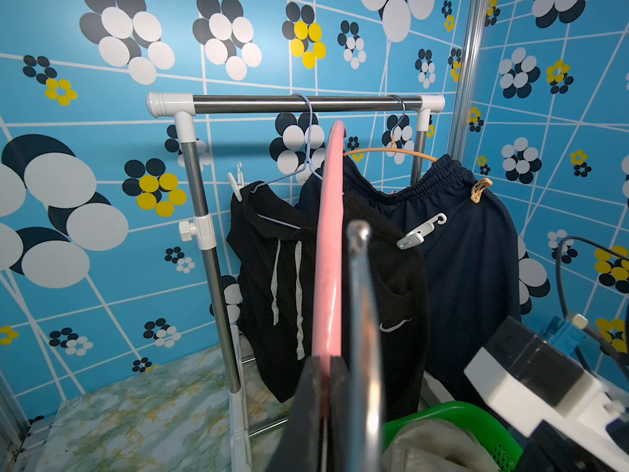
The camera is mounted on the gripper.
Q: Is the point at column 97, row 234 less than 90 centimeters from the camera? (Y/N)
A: Y
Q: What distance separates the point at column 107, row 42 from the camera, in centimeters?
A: It's roughly 43.0 centimeters from the lens.
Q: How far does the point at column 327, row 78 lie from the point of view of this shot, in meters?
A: Somewhere near 0.614 meters.
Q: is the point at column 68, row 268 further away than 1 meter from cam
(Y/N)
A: N
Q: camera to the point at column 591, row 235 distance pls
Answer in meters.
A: It's 0.617 meters away.
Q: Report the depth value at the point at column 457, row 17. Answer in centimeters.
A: The point at column 457, row 17 sits about 71.2 centimeters away.
